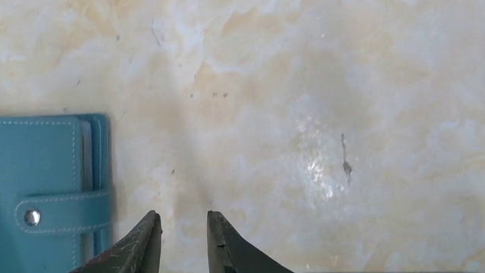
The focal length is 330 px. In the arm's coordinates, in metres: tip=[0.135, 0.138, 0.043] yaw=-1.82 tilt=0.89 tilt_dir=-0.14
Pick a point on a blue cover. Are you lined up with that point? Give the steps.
Blue cover: at (37, 157)
Spot straight below the gripper: (195, 209)
Offset right in the image ~ -0.083 m
Offset up in the image ~ 0.029 m
Image right, in the arm's axes = (cos(yaw), sin(yaw)) = (cos(-1.82), sin(-1.82)) = (-0.247, -0.969)
Image up, in the arm's axes = (-sin(yaw), cos(yaw)) = (0.969, -0.247)
Move = offset right * image right + offset up * image up = -0.083 * (-0.247, -0.969) + 0.029 * (0.969, -0.247) = (0.049, 0.073) m
Target = tip + move = (0.135, 0.138) + (0.049, 0.073) = (0.184, 0.211) m
Length of the move = sqrt(0.049**2 + 0.073**2) = 0.088 m
Lined up (within 0.02 m)? 0.088 >= 0.02, so no
